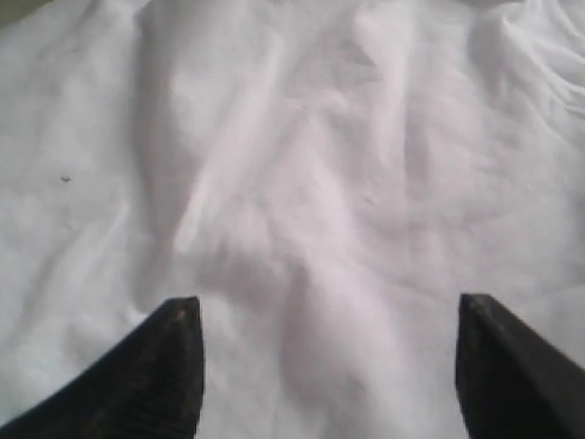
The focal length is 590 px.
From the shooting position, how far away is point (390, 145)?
0.27 m

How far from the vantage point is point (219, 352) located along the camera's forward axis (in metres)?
0.23

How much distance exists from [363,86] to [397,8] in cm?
5.1

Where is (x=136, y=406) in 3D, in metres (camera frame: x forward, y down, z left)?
(0.086, 0.026, 0.022)

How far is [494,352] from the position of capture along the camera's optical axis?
0.10m

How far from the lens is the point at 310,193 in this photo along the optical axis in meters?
0.26

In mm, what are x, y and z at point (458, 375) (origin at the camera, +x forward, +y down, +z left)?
(118, 31, -33)

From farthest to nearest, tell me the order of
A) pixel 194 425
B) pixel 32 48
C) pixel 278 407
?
pixel 32 48 > pixel 278 407 > pixel 194 425

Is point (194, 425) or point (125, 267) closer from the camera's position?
point (194, 425)

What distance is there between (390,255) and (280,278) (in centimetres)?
5.0

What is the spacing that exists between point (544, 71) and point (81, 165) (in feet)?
0.76

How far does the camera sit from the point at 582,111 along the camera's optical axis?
0.960ft

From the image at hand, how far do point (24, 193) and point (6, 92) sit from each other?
51 millimetres

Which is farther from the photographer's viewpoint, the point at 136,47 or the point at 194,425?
the point at 136,47

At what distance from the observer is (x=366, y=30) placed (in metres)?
0.29

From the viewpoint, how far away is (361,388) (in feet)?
0.76

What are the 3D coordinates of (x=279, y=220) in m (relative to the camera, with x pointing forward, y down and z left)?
(0.251, 0.000, 0.006)

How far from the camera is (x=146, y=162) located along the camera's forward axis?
26.3 cm

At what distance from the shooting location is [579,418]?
2.90 inches

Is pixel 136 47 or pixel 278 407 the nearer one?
pixel 278 407

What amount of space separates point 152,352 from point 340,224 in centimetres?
16.8

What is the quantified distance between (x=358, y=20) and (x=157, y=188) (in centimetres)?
13.2

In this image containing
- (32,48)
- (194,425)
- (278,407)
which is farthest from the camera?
(32,48)
